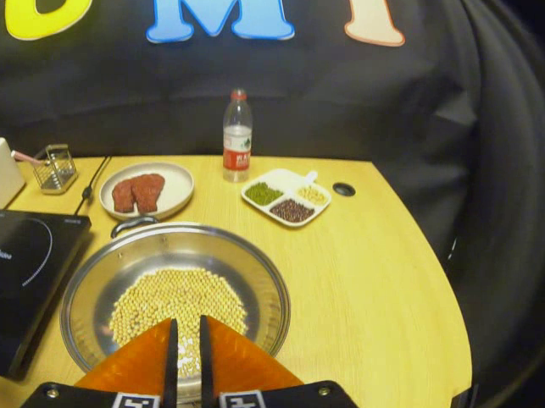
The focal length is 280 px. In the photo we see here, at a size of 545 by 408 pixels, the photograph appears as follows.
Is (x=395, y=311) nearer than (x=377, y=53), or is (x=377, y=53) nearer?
(x=395, y=311)

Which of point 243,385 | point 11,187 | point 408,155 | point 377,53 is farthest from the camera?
point 408,155

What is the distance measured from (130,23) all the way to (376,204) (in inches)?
28.64

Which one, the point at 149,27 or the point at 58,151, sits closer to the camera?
the point at 149,27

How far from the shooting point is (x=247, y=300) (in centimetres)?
35.1

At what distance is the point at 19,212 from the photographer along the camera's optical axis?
34.5cm

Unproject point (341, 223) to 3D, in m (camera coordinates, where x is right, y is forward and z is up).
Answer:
(0.137, 0.524, -0.042)

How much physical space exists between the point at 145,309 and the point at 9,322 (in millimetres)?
193

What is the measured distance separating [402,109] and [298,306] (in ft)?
2.018

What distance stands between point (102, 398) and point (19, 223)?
0.480m

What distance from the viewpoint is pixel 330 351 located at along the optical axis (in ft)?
1.010

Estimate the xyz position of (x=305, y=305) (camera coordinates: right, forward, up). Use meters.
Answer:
(0.057, 0.370, -0.162)

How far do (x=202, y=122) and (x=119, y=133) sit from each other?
23.0 cm

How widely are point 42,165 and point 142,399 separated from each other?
65.0 centimetres

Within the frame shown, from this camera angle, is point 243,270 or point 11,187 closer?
point 243,270

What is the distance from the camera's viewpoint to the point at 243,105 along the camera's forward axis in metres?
0.517

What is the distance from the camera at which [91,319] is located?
259mm

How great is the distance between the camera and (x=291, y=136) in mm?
691

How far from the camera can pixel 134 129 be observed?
2.031 ft

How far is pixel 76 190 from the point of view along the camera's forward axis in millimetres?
515

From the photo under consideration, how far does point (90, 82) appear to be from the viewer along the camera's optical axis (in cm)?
50.0

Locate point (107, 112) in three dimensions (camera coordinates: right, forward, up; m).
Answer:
(-0.405, 0.566, 0.279)

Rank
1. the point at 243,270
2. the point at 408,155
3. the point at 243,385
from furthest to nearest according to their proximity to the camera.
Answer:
the point at 408,155 > the point at 243,270 > the point at 243,385
